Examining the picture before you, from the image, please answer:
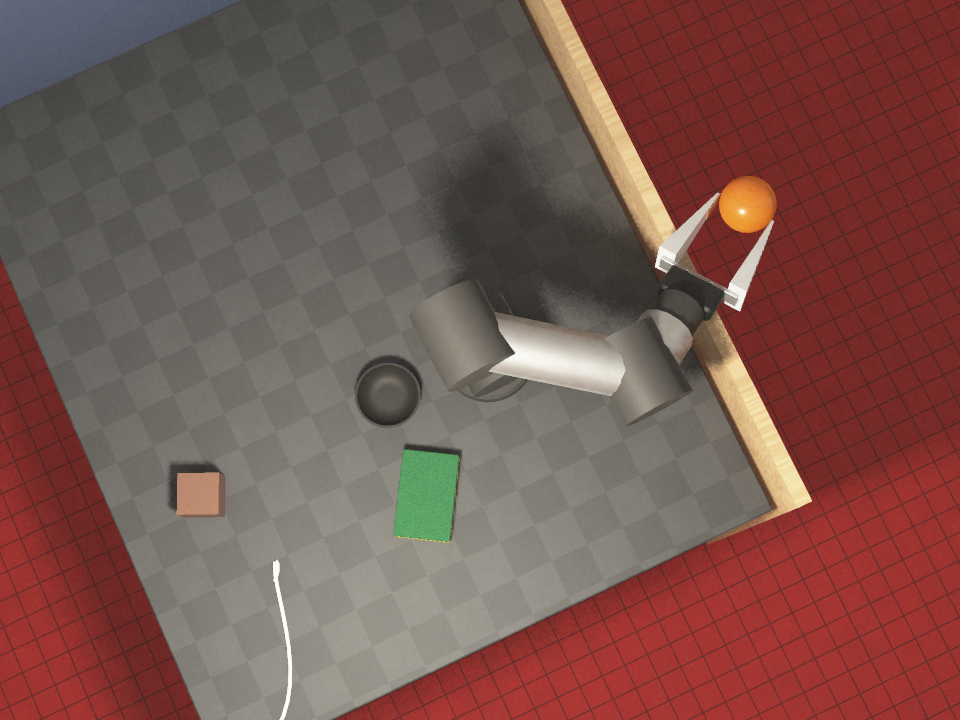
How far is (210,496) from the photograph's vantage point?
2.106 metres

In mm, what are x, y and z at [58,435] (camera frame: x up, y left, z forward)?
(-134, 748, 2949)

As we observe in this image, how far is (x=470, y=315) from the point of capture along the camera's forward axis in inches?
74.94

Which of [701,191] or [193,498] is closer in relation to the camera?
[193,498]

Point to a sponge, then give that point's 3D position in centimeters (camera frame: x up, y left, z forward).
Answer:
[426, 496], at (-17.5, 6.9, 212.9)

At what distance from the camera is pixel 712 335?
2084 mm

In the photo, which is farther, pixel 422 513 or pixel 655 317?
pixel 422 513

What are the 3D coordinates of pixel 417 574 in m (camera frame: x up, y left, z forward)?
(-0.276, 0.080, 2.141)

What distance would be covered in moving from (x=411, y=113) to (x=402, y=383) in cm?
36.9

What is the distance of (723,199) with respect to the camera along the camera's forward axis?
2.093 m

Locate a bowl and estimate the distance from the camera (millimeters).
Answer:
(387,395), 2175 millimeters

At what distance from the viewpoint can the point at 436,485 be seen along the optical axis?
2131 mm

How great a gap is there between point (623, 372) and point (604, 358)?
28mm

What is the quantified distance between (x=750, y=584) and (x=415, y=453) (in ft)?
3.211

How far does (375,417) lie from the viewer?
2.164 m

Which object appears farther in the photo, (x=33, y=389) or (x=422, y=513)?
(x=33, y=389)

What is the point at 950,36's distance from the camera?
3057mm

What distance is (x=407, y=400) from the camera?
2.173 meters

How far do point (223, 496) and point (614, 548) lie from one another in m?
0.509
